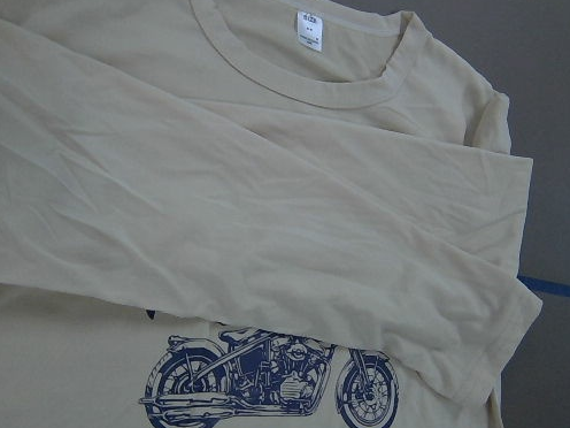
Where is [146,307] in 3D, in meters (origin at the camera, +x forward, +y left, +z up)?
(0.290, 0.076, -0.051)

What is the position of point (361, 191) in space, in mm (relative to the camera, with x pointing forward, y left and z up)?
(374, -53, 16)

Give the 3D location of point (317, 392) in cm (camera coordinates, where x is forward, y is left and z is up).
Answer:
(33.7, -2.1, -11.3)

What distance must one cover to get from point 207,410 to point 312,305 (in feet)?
0.293

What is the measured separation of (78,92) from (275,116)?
0.121 metres

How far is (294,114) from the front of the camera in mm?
355

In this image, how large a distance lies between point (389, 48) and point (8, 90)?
265mm

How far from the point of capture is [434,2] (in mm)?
438

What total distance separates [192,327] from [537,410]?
29.9 cm

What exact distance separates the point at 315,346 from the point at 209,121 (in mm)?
156

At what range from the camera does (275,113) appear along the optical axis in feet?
1.143

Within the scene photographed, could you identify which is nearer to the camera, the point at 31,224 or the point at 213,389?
the point at 31,224

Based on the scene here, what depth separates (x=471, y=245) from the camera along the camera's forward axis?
40.3 cm

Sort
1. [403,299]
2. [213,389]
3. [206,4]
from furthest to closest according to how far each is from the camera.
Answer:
[403,299] → [206,4] → [213,389]

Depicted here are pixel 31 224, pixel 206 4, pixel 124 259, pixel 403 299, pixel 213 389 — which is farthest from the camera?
pixel 403 299

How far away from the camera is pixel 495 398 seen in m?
0.402

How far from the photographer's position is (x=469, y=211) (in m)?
0.409

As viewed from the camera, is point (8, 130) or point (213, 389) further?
point (213, 389)

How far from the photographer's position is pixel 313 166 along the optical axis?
355mm

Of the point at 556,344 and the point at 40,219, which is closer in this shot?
the point at 40,219

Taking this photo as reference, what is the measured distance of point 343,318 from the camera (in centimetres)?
34.9

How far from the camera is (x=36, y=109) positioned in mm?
277

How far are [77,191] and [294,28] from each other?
186 millimetres
